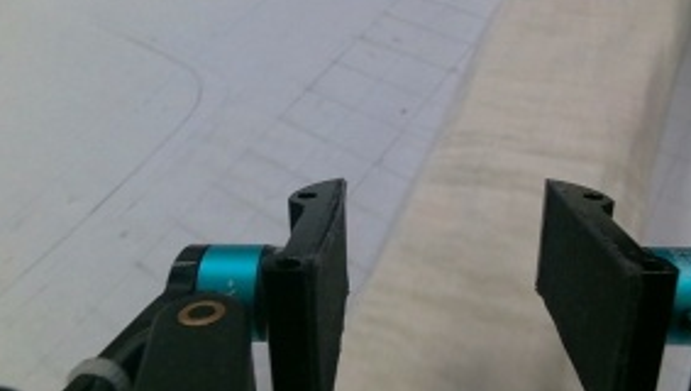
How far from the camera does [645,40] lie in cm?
22.5

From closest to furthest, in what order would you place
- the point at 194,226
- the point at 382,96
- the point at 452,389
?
the point at 452,389
the point at 194,226
the point at 382,96

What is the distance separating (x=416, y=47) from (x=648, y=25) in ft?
0.351

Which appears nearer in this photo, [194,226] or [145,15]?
[194,226]

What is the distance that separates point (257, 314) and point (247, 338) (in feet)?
0.043

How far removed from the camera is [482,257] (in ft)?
0.571

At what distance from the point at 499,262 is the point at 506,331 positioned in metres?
0.024

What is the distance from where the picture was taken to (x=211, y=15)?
269 millimetres

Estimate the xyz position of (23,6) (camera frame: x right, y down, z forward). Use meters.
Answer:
(-0.168, -0.099, 0.293)

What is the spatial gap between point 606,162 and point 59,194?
20.8 centimetres

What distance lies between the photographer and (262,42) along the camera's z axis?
0.252 metres

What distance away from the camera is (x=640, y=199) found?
0.587ft

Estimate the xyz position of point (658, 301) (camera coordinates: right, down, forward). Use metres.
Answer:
(0.041, 0.014, 0.066)

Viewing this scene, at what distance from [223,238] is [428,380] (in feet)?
0.284

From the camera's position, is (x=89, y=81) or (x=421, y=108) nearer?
(x=421, y=108)

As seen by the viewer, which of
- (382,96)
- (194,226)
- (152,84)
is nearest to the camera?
(194,226)

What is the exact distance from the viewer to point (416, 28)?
0.808ft

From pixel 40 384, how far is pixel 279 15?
0.603 ft

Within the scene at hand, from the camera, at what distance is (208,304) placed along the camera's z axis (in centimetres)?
7.2

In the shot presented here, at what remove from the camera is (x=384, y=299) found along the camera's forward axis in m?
0.170

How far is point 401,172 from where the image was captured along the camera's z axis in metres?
0.199

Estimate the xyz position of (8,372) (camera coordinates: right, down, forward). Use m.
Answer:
(-0.104, 0.055, 0.173)

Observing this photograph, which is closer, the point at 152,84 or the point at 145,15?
the point at 152,84
